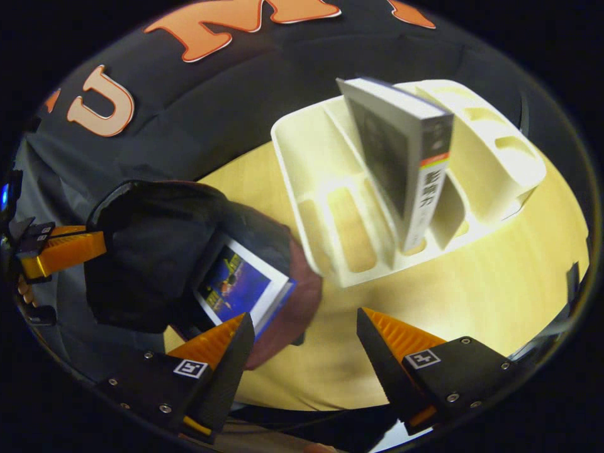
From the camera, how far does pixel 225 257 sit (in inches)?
13.47

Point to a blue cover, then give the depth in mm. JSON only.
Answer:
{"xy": [240, 286], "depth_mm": 300}

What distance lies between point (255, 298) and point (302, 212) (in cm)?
15.9

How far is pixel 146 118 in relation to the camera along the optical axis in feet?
1.087

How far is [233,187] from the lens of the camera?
536 millimetres

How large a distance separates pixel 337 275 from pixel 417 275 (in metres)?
0.130

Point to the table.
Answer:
[495, 289]

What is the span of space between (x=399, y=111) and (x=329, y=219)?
0.885 feet

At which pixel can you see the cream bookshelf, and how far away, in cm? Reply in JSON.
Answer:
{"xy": [325, 207], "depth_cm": 37.1}

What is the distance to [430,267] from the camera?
26.2 centimetres

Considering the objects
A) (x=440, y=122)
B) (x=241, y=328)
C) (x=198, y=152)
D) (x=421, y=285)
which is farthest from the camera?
(x=198, y=152)

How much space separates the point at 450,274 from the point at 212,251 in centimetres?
40.9

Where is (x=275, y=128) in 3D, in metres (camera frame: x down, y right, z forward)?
(-0.156, -0.036, 0.251)

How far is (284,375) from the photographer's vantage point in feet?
0.905

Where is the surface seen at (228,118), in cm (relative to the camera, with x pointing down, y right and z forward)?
(-32.5, -18.9, 44.0)

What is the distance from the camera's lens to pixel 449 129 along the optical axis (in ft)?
0.273

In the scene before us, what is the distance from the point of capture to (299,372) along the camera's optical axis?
273 millimetres

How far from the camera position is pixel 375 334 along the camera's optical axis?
0.331 feet

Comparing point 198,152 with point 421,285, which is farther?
point 198,152

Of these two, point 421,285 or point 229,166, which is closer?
point 421,285
